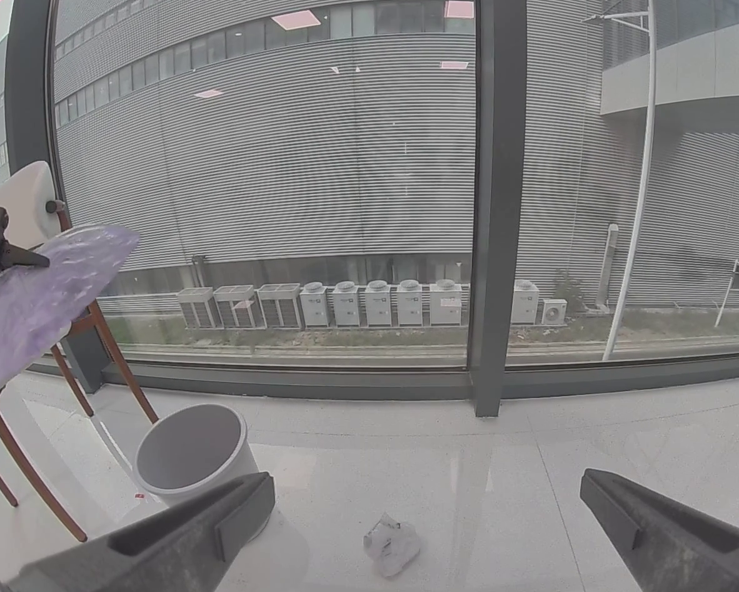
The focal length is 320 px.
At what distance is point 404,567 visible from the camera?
0.484m

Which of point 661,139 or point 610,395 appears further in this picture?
point 610,395

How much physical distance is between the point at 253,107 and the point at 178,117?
9.54 inches

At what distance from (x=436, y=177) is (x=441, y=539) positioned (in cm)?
80.1

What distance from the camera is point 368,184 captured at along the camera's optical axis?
2.610ft

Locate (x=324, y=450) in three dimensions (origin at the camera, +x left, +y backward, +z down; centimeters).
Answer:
(12.5, -78.6, 38.9)

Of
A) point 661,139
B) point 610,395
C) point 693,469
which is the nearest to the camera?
point 693,469

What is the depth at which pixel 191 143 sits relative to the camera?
0.827 metres

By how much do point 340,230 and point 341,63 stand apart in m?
0.414

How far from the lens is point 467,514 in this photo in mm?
564

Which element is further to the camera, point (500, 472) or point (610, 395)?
point (610, 395)

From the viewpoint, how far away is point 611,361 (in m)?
0.861

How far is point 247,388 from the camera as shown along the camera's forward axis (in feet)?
3.314

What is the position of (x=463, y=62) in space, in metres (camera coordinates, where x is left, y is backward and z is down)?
(-0.197, -0.649, -0.550)

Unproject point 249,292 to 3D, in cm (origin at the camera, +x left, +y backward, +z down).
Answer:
(35.8, -96.6, -1.3)

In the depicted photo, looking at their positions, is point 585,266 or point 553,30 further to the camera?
point 585,266

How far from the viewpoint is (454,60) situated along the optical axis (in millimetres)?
651

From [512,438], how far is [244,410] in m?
0.786

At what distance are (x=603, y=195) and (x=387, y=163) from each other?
0.570 m

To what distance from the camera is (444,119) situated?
2.325ft

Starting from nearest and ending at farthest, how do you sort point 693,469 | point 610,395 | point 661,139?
point 693,469 → point 661,139 → point 610,395

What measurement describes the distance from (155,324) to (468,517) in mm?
1151

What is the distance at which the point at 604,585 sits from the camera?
34.8 cm
